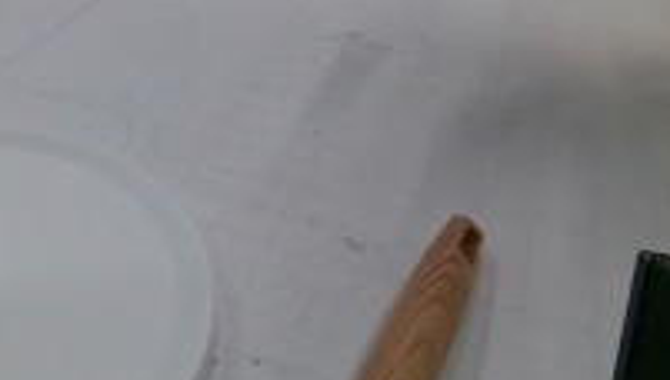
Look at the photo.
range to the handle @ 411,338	22.4 cm
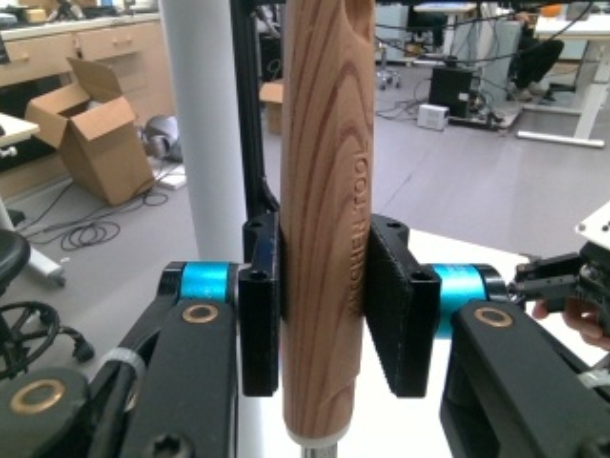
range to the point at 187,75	12.0 cm
